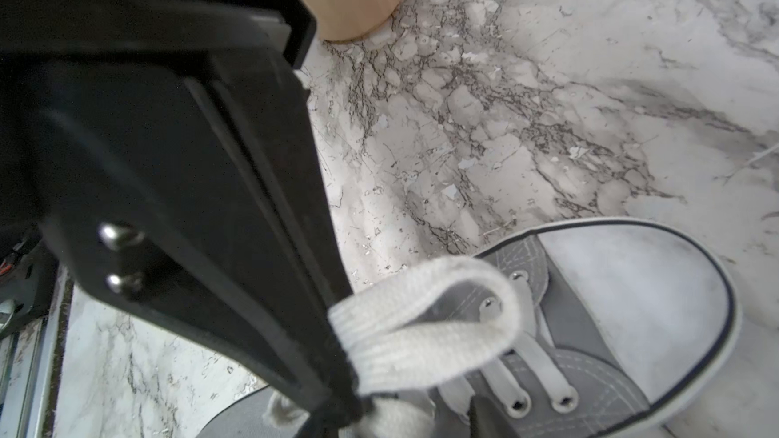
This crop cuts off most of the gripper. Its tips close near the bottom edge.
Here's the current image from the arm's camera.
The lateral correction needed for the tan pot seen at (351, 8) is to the left.
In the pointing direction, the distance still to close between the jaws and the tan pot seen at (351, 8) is 26.8 cm.
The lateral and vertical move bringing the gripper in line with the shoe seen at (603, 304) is 7.6 cm to the right and 2.1 cm up.
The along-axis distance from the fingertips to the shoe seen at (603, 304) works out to 2.8 cm.
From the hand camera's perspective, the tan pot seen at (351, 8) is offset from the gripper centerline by 14.8 cm up.
